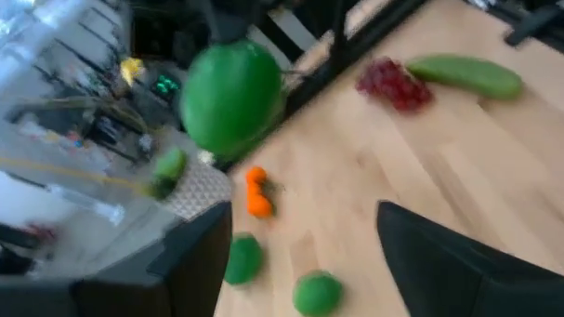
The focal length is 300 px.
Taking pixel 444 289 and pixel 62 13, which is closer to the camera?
pixel 444 289

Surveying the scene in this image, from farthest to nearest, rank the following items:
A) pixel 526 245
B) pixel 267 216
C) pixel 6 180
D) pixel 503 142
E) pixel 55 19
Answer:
pixel 6 180, pixel 55 19, pixel 267 216, pixel 503 142, pixel 526 245

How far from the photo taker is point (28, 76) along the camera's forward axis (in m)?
4.247

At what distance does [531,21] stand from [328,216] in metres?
0.360

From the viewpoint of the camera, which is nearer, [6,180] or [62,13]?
[62,13]

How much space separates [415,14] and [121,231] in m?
4.378

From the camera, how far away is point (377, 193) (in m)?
0.417

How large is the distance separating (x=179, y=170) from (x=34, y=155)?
5.330m

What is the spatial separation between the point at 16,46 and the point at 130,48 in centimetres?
546.8

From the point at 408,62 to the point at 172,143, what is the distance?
405.9 centimetres

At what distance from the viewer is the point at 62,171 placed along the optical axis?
484.9 centimetres

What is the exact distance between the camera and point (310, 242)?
0.460 meters

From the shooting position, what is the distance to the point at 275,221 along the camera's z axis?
1.777 feet

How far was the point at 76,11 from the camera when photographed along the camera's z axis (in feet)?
14.463

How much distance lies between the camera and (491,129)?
1.143 ft

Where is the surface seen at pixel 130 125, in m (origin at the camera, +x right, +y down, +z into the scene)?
(-2.345, -0.517, 4.620)

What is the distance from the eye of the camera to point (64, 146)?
471.5cm

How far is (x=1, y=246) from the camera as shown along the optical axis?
455.4cm

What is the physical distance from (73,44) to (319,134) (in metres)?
5.287

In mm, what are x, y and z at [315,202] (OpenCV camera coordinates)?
(55, 72, 495)

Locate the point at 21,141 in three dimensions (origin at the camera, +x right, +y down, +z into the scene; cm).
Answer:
(-390.2, -25.1, 442.5)

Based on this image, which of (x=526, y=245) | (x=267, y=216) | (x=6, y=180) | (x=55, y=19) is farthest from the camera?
(x=6, y=180)

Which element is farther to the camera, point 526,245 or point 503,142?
point 503,142
